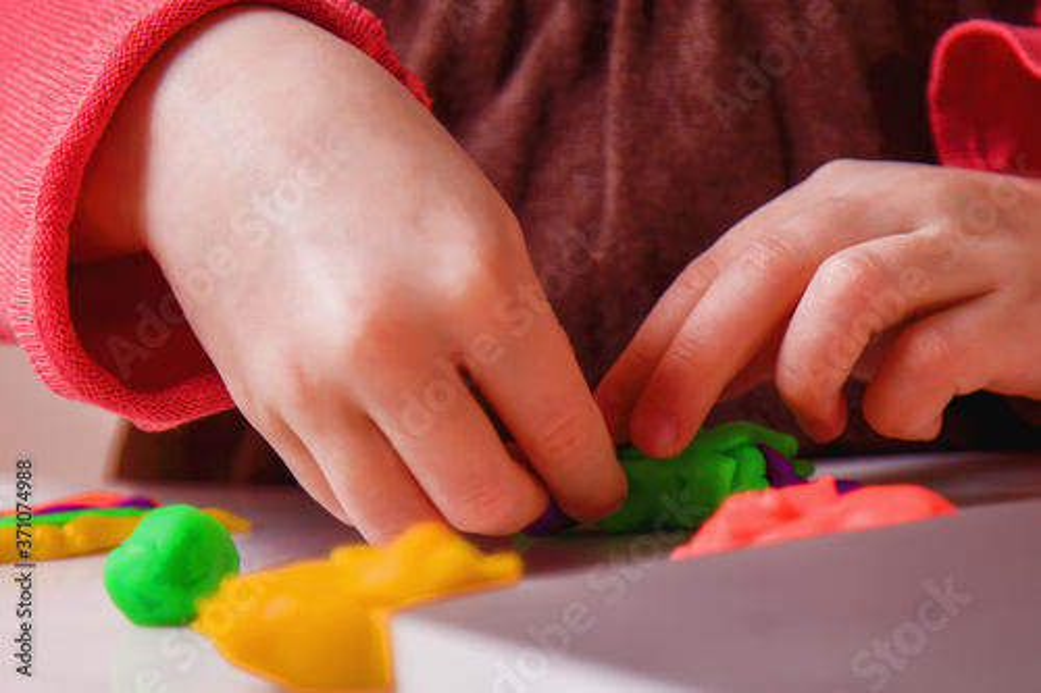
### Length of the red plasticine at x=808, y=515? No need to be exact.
5 cm

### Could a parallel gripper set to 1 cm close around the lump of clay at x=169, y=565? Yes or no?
no

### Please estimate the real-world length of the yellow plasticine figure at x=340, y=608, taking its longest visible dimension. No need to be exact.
5 cm

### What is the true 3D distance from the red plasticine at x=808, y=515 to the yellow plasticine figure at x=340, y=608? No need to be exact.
8 cm

